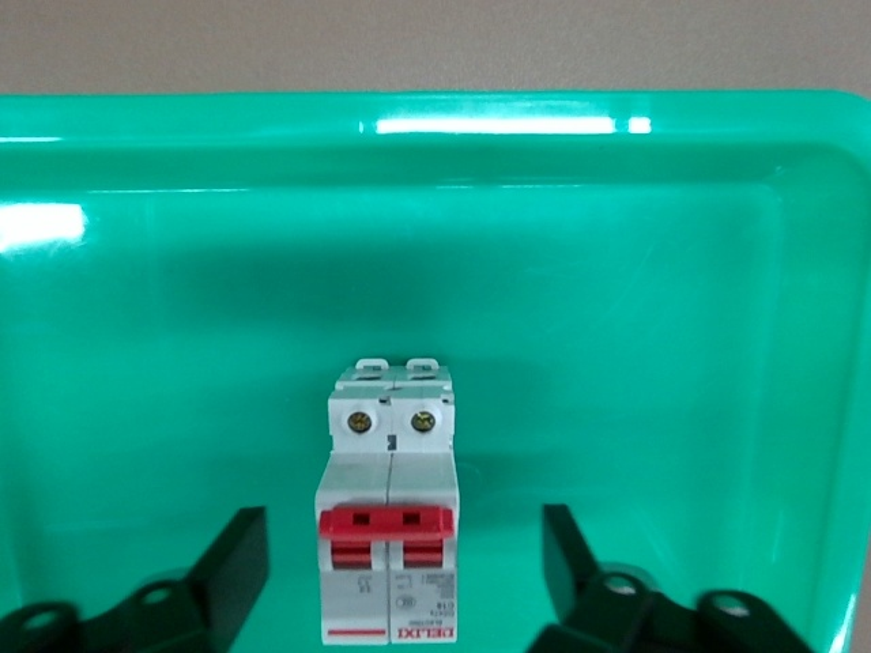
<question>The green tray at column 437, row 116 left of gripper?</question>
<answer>nope</answer>
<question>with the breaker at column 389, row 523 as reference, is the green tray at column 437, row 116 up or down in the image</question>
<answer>up</answer>
